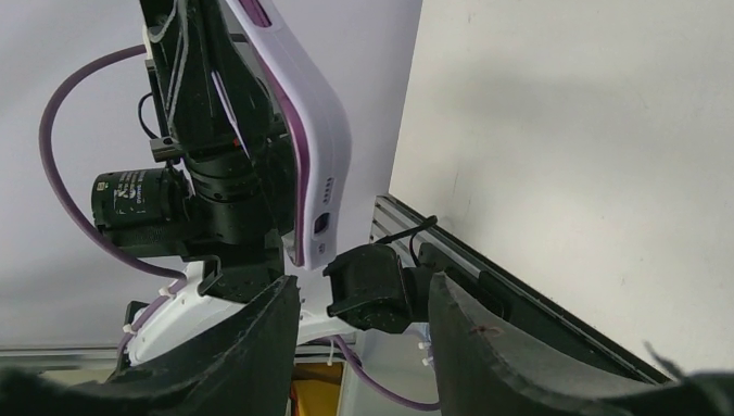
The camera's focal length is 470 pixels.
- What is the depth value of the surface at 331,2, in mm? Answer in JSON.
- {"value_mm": 718}
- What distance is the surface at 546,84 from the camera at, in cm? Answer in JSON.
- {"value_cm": 43.1}
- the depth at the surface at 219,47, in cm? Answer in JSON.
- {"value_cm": 21.3}
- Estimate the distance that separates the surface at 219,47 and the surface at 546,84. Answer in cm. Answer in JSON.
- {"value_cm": 31.9}
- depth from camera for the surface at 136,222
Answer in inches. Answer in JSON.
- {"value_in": 12.2}
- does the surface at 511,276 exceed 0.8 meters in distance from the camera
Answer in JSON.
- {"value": false}
